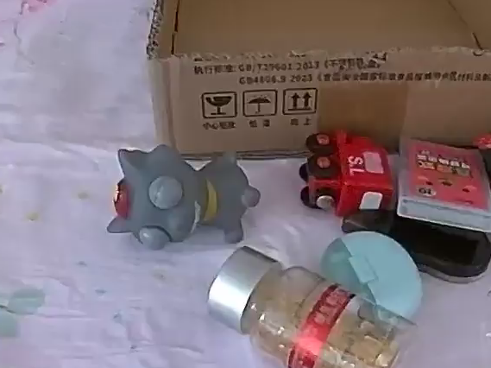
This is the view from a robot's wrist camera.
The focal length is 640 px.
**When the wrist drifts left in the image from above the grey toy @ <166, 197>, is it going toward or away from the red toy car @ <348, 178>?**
away from

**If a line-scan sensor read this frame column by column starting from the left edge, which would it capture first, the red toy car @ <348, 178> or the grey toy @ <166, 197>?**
the grey toy

